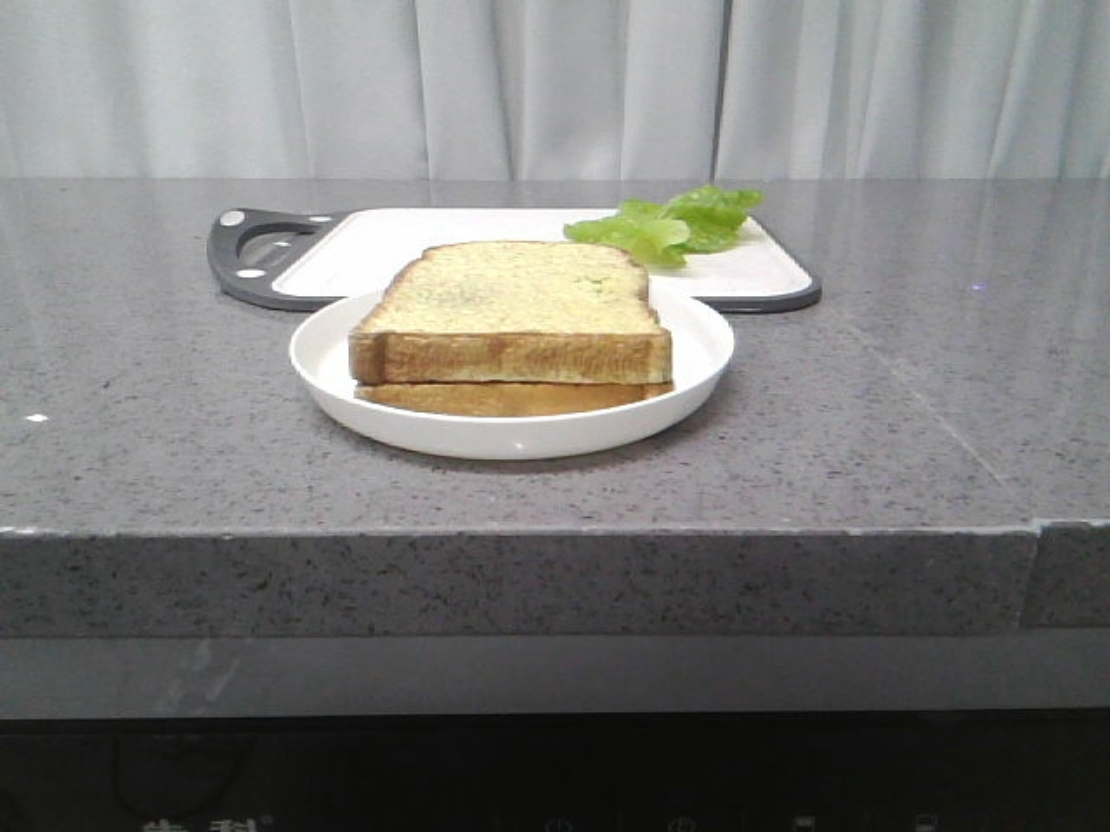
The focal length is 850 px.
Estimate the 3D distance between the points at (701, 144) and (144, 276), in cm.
58.6
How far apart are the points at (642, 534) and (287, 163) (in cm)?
71.5
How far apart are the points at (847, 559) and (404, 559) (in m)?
0.136
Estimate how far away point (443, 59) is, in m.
0.790
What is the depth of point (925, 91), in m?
0.851
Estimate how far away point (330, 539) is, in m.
0.260
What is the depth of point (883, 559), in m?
0.262
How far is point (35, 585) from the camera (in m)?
0.265
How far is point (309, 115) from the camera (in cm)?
81.9
